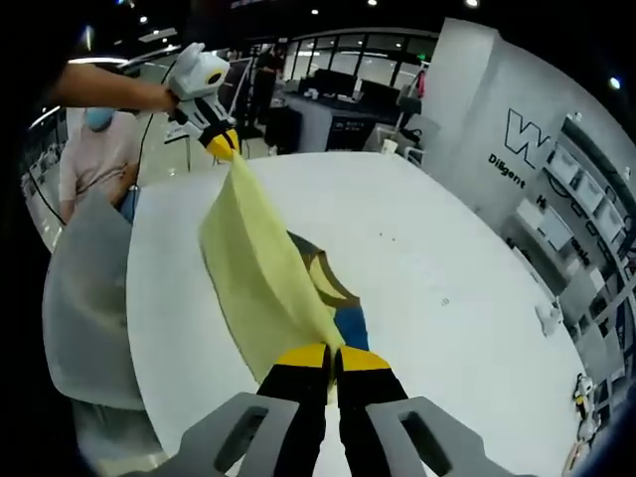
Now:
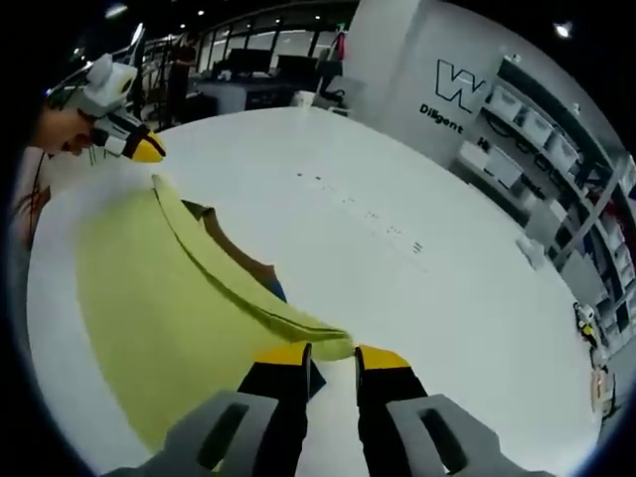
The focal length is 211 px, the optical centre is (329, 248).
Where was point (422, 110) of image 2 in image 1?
[491, 160]
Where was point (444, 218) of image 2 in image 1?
[475, 281]
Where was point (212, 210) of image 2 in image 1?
[323, 252]
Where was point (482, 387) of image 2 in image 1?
[458, 401]
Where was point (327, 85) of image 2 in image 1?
[406, 122]
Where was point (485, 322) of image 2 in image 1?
[476, 362]
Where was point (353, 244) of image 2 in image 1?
[405, 292]
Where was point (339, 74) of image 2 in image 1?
[418, 112]
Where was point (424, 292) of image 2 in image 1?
[440, 331]
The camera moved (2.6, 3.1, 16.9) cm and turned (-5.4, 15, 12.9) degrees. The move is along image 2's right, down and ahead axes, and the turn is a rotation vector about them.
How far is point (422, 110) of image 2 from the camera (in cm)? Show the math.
Match in image 1: (491, 160)
Lens distortion: too large to triangulate
Depth by eye ≈ 178.4 cm
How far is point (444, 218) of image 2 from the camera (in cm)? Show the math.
Match in image 1: (475, 281)
Lens distortion: too large to triangulate
Depth by eye ≈ 39.3 cm
